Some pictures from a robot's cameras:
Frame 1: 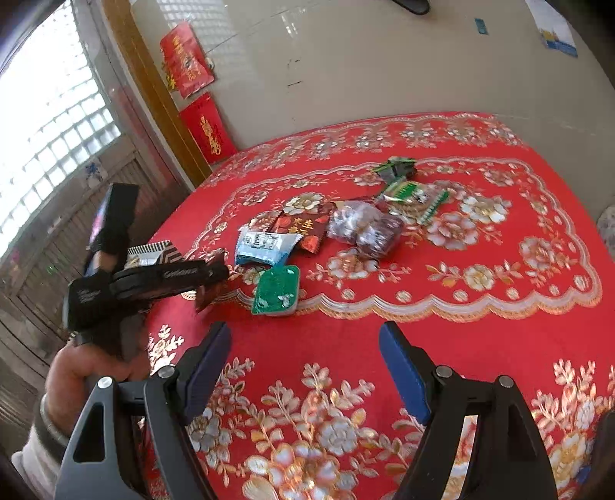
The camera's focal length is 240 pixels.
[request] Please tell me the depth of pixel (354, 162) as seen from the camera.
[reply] Approximately 38.2 cm
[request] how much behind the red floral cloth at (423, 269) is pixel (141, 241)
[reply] Approximately 45.2 cm
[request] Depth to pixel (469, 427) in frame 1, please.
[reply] Approximately 9.6 cm
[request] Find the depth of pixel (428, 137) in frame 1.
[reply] Approximately 37.5 cm
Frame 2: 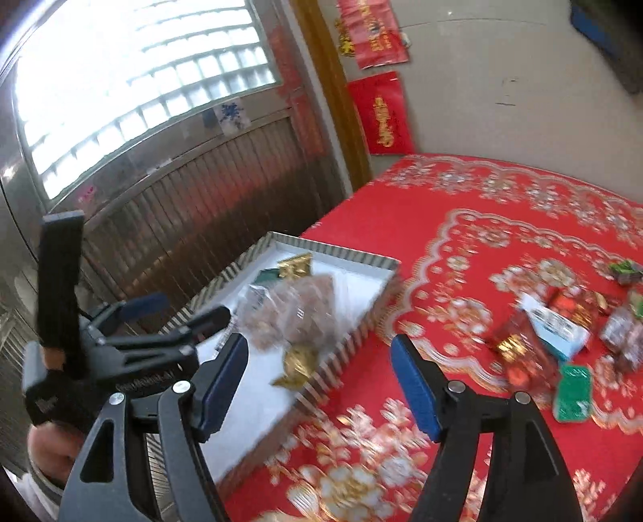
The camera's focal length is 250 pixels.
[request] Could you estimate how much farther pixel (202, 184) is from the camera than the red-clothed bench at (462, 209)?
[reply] Approximately 11.7 cm
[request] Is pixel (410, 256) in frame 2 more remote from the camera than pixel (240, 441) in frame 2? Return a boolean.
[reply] True
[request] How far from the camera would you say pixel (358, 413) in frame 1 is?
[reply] Approximately 13.5 cm
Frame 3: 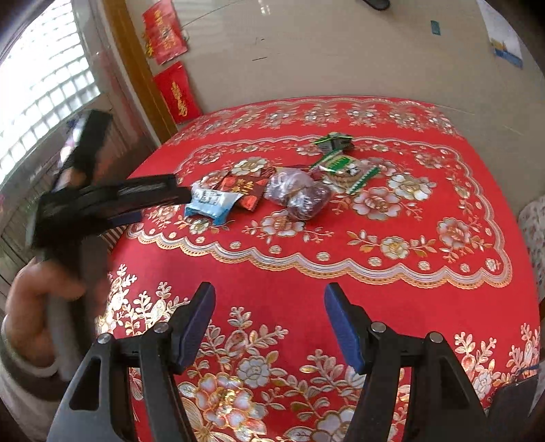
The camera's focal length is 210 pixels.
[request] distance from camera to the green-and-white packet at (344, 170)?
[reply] Approximately 24.4 cm
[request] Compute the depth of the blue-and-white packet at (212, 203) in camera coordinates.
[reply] Approximately 25.8 cm
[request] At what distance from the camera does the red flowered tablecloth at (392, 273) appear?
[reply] Approximately 16.6 cm
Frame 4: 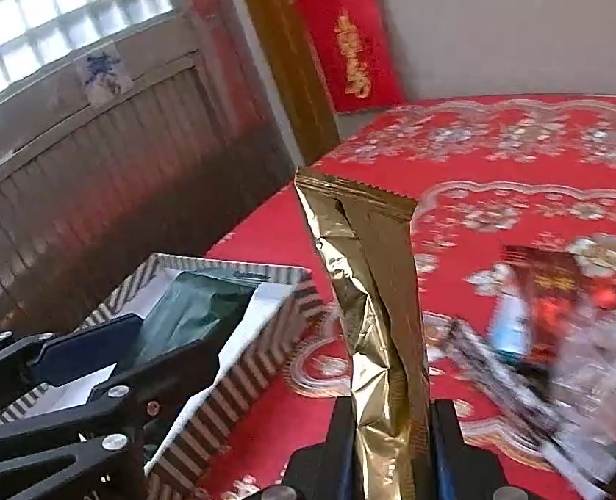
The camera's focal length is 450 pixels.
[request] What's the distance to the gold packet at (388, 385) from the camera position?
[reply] Approximately 10.2 cm
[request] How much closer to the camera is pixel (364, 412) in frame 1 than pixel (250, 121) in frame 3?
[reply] 36.8 cm
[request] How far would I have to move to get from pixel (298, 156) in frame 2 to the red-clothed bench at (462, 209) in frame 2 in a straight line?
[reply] Approximately 46.0 cm
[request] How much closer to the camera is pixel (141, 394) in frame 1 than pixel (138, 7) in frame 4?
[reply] 56.1 cm
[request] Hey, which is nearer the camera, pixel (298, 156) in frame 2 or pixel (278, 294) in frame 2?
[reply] Pixel (278, 294) in frame 2
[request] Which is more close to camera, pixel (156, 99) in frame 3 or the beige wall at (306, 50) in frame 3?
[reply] The beige wall at (306, 50) in frame 3
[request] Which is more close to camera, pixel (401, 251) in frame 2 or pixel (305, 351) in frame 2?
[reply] Pixel (305, 351) in frame 2
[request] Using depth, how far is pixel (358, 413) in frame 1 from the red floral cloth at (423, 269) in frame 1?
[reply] Approximately 13.5 cm
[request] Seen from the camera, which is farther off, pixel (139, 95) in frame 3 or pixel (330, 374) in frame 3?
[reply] Pixel (139, 95) in frame 3
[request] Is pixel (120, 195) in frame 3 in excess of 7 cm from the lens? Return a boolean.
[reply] True
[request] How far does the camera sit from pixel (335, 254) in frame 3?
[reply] Approximately 19.6 cm
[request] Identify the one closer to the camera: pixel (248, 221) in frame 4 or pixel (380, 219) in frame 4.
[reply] Pixel (380, 219) in frame 4
